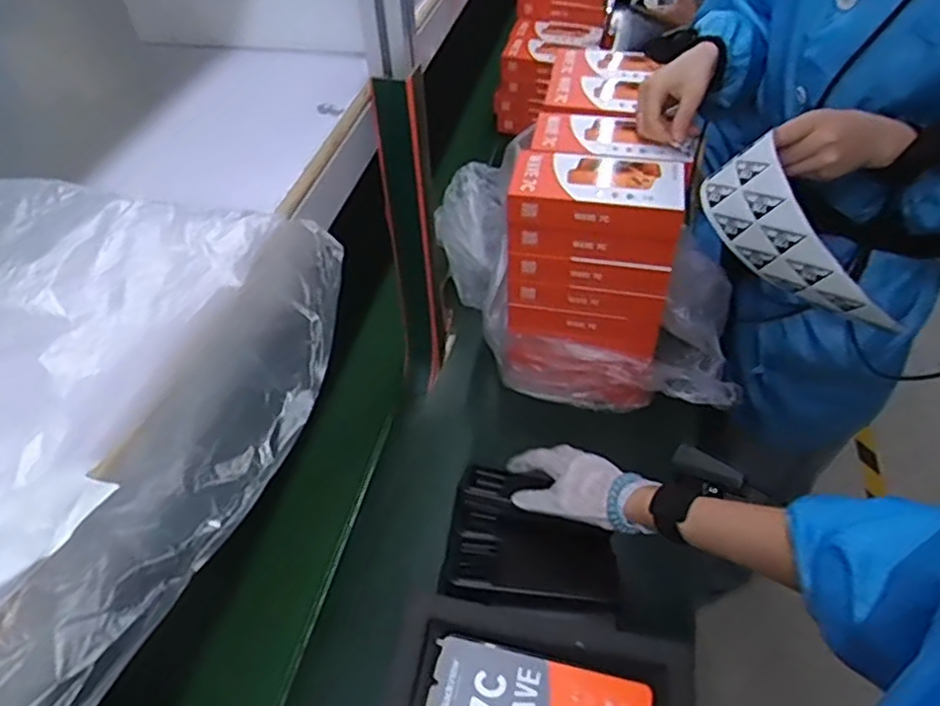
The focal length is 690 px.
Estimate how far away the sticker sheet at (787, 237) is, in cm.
62.7
